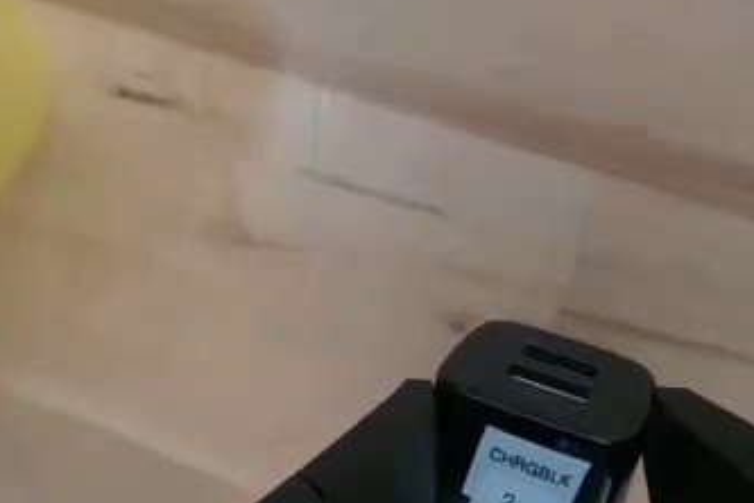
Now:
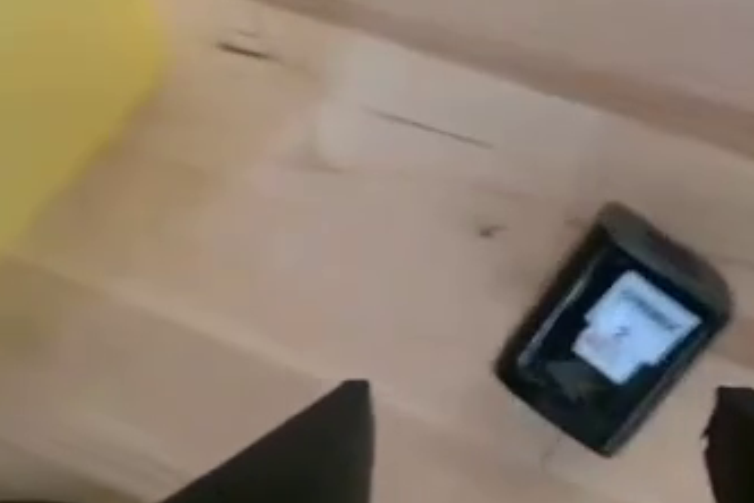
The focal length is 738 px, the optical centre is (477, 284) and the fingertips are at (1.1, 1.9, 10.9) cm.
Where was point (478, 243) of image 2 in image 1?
[443, 336]
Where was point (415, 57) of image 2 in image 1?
[358, 106]
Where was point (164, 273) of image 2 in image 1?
[64, 365]
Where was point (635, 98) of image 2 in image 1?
[639, 157]
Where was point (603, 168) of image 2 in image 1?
[599, 246]
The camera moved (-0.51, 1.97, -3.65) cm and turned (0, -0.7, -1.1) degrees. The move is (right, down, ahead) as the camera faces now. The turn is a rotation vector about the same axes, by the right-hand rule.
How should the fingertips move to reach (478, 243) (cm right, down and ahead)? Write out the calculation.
Match in image 1: (443, 336)
Lens distortion: small
Without the rotation = (443, 336) rotated by (0, 0.7, 1.1) degrees = (451, 335)
Parallax in y = 335 - 243 = 92 px
Pixels from centre = 335 - 284 = 51 px
Depth = (focal length · move down - pixels from centre · move ahead) / parallax = (738 · 1.97 - 51 · (-3.65)) / 92 = (1453.86 - (-186.15)) / 92 = 1640.01 / 92 = 17.8 cm
Right of the camera = (x - centre x) · depth / focal length = (478 - 477) · 17.8 / 738 = 0.0 cm
Down from the camera = (y - centre y) · depth / focal length = (243 - 284) · 17.8 / 738 = -1.0 cm
From the fingertips = (right, down, depth) - fingertips = (0.0, -1.0, 17.8) - (1.1, 1.9, 10.9) = (-1.1, -2.9, 6.9) cm
Between the fingers? no
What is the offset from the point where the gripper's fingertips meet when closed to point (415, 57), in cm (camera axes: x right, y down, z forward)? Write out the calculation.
Match in image 1: (358, 106)
Lens distortion: small
Without the rotation = (358, 106) rotated by (0, 0.7, 1.1) degrees = (371, 104)
Parallax in y = 104 - 57 = 47 px
Pixels from centre = 104 - 284 = -180 px
Depth = (focal length · move down - pixels from centre · move ahead) / parallax = (738 · 1.97 - (-180) · (-3.65)) / 47 = (1453.86 - 657) / 47 = 796.86 / 47 = 17.0 cm
Right of the camera = (x - centre x) · depth / focal length = (415 - 477) · 17.0 / 738 = -1.4 cm
Down from the camera = (y - centre y) · depth / focal length = (57 - 284) · 17.0 / 738 = -5.2 cm
From the fingertips = (right, down, depth) - fingertips = (-1.4, -5.2, 17.0) - (1.1, 1.9, 10.9) = (-2.5, -7.1, 6.1) cm
Between the fingers? no
